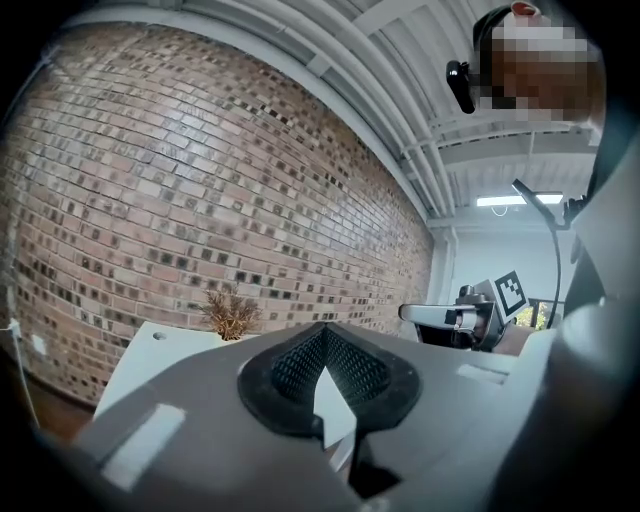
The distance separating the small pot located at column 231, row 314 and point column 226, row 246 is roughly 12.0 inches.
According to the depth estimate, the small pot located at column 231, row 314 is 17.1 inches from the camera.
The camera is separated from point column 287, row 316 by 31.3 inches.
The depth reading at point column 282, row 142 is 28.5 inches.
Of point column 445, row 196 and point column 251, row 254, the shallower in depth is point column 251, row 254.
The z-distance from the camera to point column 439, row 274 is 106.0 inches.
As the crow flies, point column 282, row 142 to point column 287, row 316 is 38.5 inches.
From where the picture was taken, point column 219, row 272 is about 22.9 inches away.
